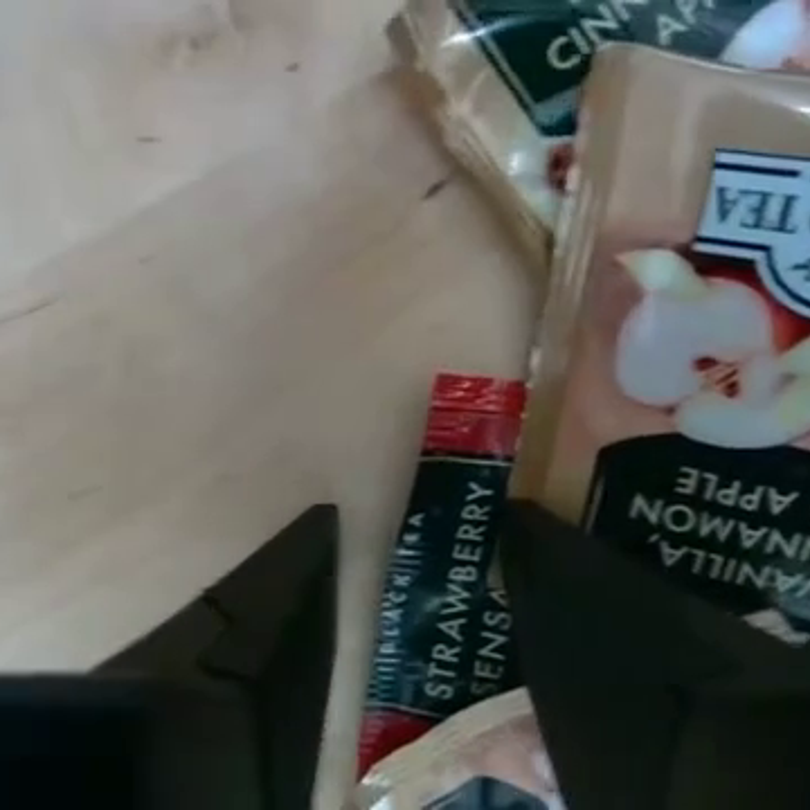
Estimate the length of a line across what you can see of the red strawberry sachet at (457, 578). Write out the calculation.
True span ≈ 4.9 cm
Edges: (436, 720), (489, 375)
Span in pixels = √((489 - 436)² + (720 - 375)²) = 349 px
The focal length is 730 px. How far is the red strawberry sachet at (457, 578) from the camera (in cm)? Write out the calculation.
Depth = focal length · true span / span in pixels = 730 · 4.9 / 349 = 10.2 cm
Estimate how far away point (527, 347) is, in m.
0.10
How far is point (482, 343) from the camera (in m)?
0.10
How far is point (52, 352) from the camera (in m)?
0.10
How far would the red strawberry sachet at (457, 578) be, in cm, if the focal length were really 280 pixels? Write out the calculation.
Depth = focal length · true span / span in pixels = 280 · 4.9 / 349 = 3.9 cm
